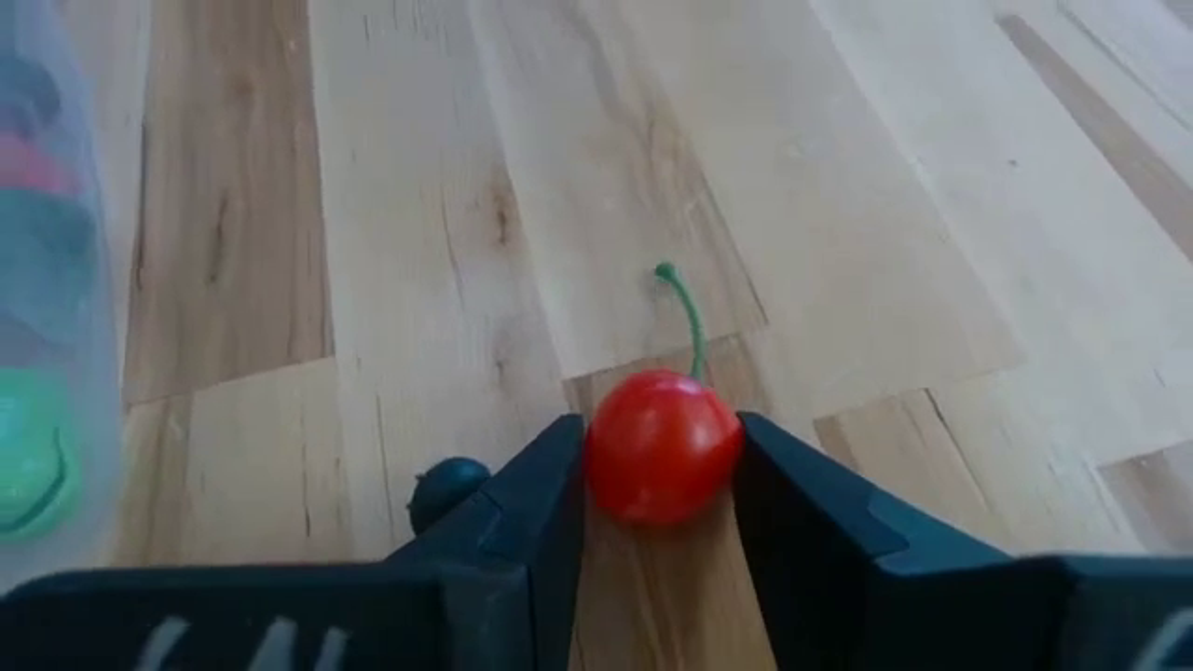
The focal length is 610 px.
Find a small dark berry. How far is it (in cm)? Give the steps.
Pixel: (444, 489)
Edge pixels: (408, 514), (475, 461)
Size in pixels = √((475 - 408)² + (514 - 461)²) = 85 px
Physical size ≈ 1.4 cm
Depth = focal length × physical size / size in pixels = 610 × 1.4 / 85 = 10.0 cm
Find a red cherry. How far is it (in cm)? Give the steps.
Pixel: (664, 448)
Edge pixels: (621, 382), (743, 434)
Size in pixels = √((743 - 621)² + (434 - 382)²) = 133 px
Physical size ≈ 2.1 cm
Depth = focal length × physical size / size in pixels = 610 × 2.1 / 133 = 9.6 cm
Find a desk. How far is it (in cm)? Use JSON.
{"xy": [895, 222], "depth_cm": 13.4}
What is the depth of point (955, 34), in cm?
15.9
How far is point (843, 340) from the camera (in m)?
0.12
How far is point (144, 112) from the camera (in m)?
0.16
